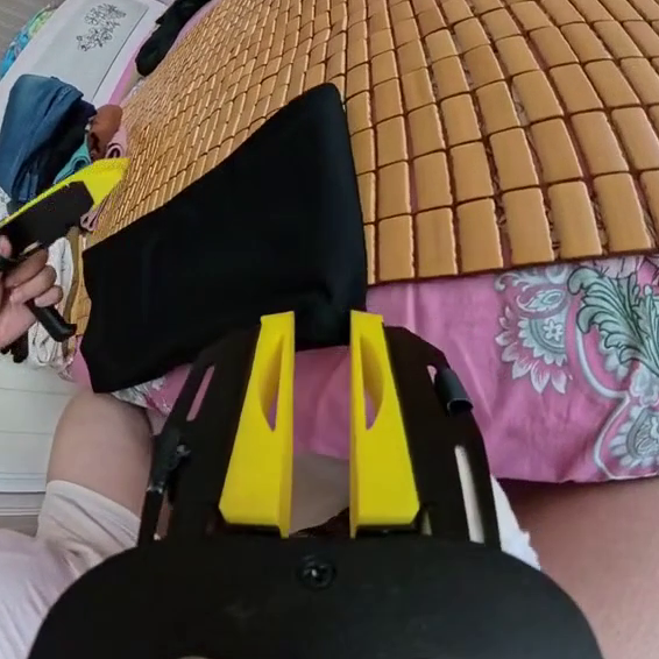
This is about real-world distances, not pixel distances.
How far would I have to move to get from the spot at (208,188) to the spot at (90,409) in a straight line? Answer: ~42.6 cm
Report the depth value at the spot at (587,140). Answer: ~12.7 cm
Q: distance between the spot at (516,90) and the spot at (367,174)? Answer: ~11.7 cm
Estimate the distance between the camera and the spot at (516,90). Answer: ~15.2 cm
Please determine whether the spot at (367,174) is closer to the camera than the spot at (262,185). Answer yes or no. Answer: Yes
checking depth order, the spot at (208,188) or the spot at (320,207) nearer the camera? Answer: The spot at (320,207)
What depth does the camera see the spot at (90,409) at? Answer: ~45.5 cm
